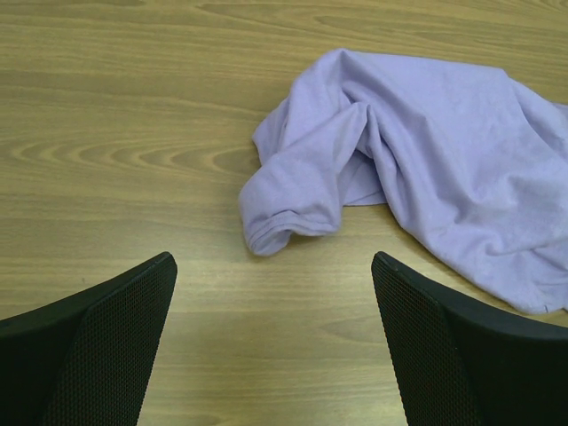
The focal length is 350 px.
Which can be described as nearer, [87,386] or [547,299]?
[87,386]

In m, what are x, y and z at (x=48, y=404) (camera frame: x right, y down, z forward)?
(-0.050, 0.039, 0.072)

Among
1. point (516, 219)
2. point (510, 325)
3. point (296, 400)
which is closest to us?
point (510, 325)

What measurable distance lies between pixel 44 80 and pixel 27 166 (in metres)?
0.083

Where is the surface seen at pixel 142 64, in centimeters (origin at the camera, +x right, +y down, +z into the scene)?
(-13.6, -14.4, 32.5)

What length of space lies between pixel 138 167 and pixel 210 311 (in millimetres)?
139

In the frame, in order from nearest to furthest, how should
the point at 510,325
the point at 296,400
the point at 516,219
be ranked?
the point at 510,325 → the point at 296,400 → the point at 516,219

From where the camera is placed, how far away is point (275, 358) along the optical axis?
10.99 inches

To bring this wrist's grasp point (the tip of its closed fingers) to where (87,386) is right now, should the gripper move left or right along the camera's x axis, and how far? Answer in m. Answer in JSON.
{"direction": "left", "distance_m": 0.043}

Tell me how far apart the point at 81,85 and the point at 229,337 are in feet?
0.850

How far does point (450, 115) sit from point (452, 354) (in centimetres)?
30.1

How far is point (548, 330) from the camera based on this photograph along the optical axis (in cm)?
6.8

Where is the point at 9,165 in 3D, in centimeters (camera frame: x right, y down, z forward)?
(-23.0, -4.3, 28.5)

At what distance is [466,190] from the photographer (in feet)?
0.981

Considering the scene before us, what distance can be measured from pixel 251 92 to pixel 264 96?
12 mm

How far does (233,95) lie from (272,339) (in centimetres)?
22.5

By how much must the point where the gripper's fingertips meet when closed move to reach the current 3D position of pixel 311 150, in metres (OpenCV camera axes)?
(0.026, -0.069, 0.112)

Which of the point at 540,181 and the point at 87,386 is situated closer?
the point at 87,386

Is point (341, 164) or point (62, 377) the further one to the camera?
point (341, 164)

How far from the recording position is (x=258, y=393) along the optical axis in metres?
0.271

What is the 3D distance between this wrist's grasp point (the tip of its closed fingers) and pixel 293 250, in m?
0.155

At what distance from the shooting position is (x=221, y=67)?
33.7 centimetres

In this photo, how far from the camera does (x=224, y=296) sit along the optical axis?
0.935 ft

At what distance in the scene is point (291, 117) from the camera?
0.271 metres

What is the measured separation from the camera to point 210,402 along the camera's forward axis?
0.265 m

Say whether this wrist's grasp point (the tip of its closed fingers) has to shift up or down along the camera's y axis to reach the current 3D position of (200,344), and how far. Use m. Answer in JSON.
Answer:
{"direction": "down", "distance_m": 0.082}

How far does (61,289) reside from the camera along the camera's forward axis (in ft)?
0.879
